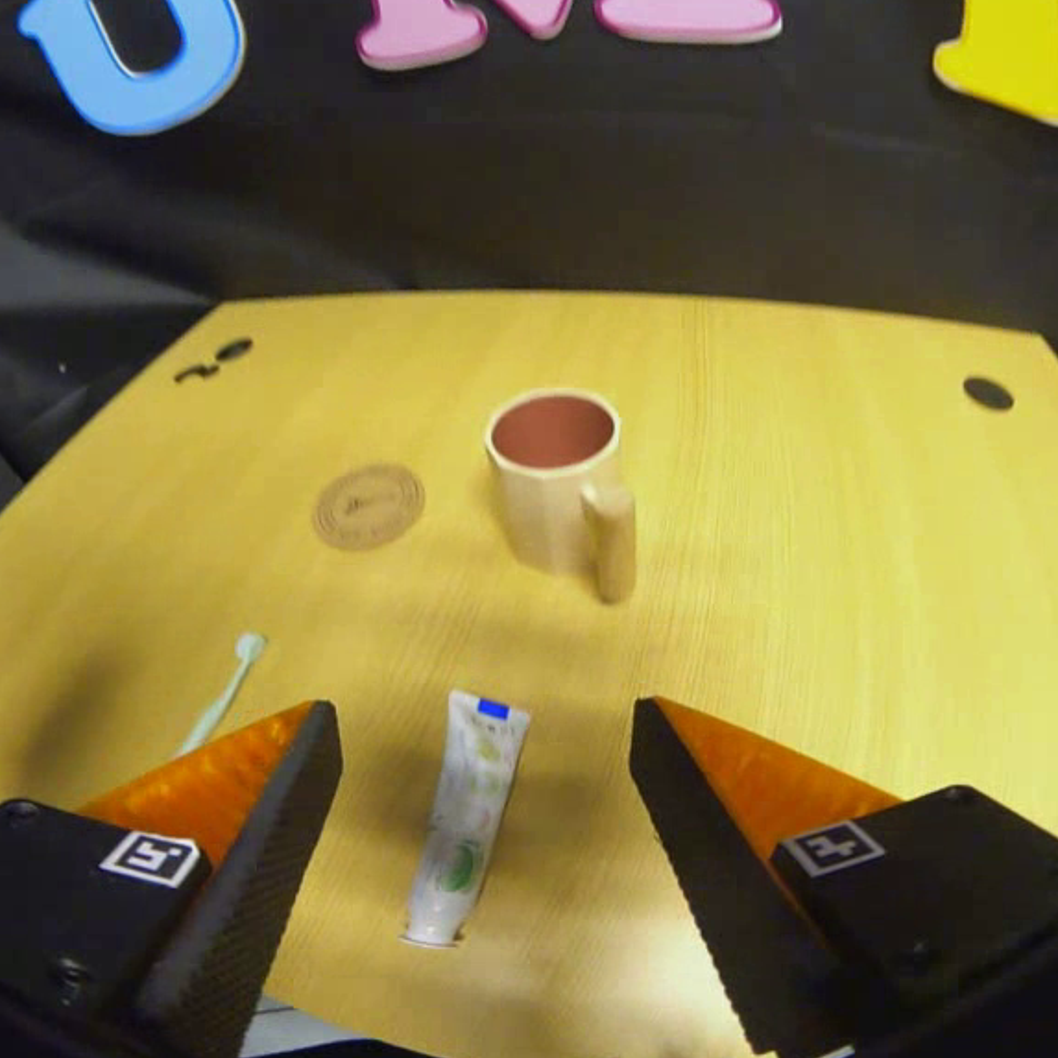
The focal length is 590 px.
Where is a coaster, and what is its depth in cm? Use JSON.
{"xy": [368, 506], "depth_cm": 45.4}
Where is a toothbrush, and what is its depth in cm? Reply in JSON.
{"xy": [216, 711], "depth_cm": 31.8}
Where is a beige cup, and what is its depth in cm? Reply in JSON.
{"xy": [558, 484], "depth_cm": 31.8}
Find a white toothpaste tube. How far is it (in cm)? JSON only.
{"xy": [464, 818], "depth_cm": 23.5}
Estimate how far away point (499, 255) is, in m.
0.634
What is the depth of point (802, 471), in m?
0.390
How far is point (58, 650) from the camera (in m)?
0.376
